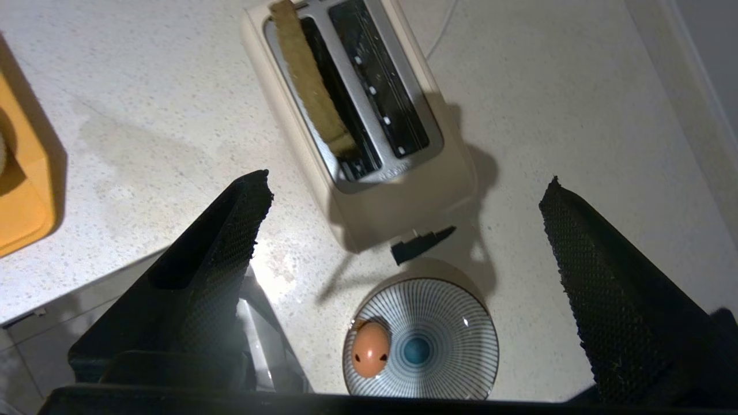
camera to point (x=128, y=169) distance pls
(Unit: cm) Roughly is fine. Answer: 42 centimetres
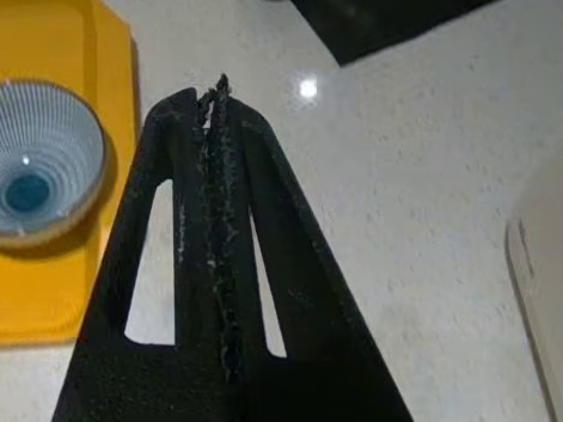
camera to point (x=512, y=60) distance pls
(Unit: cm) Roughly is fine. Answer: 62 centimetres
